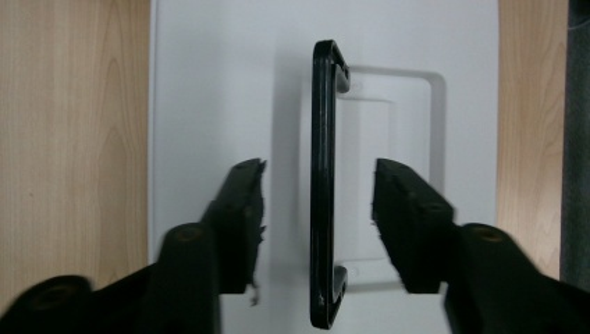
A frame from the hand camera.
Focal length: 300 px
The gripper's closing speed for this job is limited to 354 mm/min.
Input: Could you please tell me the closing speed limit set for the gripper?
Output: The gripper's closing speed is limited to 354 mm/min.
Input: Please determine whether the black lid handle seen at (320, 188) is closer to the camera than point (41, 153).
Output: Yep
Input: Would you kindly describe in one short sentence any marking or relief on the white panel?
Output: The white panel has raised or recessed outlines with rounded corners on its right side.
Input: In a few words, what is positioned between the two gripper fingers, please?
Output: A black handle.
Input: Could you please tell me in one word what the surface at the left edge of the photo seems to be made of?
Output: Wood.
